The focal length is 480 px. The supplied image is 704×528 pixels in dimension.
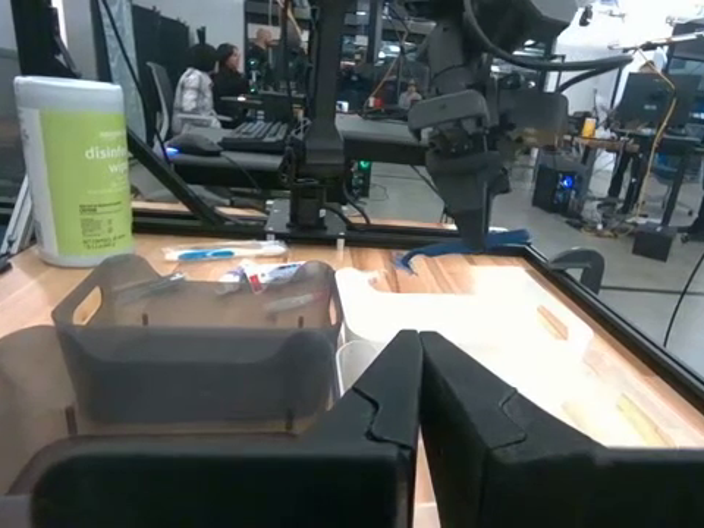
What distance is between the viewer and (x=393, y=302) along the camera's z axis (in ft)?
1.38

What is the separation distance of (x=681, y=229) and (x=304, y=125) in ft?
14.11

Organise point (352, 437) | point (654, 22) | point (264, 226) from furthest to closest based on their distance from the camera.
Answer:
point (654, 22) → point (264, 226) → point (352, 437)

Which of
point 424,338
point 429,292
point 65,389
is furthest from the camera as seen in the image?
point 429,292

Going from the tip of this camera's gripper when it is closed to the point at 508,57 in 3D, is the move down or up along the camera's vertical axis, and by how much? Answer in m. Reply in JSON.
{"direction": "up", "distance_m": 0.181}

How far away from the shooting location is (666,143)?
3558 millimetres

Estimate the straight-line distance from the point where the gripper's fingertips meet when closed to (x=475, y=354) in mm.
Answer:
250

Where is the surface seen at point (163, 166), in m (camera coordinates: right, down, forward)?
(-0.277, -0.144, 0.714)

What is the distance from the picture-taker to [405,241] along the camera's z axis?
2.549ft

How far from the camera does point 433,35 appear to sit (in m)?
0.41

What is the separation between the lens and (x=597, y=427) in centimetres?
38.3

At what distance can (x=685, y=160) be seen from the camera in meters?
3.55

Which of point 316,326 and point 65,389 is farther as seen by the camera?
point 316,326

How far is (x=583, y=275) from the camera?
2.453 feet

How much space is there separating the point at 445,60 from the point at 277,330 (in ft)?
0.86

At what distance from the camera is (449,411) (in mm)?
72

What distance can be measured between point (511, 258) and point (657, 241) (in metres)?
3.56

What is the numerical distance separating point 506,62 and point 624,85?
4138mm

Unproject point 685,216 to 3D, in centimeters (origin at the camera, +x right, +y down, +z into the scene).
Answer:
(300.7, -43.0, 401.2)

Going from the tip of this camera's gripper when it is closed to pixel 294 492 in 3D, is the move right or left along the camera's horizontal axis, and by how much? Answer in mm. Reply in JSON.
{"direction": "left", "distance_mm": 22}

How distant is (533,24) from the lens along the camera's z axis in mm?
357

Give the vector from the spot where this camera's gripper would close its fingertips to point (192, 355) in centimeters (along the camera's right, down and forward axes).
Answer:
(-12.8, 4.5, 22.6)

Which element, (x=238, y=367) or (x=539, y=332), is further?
(x=539, y=332)

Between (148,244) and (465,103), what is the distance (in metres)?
0.52

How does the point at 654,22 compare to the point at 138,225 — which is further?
the point at 654,22

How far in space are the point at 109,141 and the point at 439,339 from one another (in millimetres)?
575

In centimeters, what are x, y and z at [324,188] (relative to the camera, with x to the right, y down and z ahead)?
(-4.0, -11.7, 73.2)
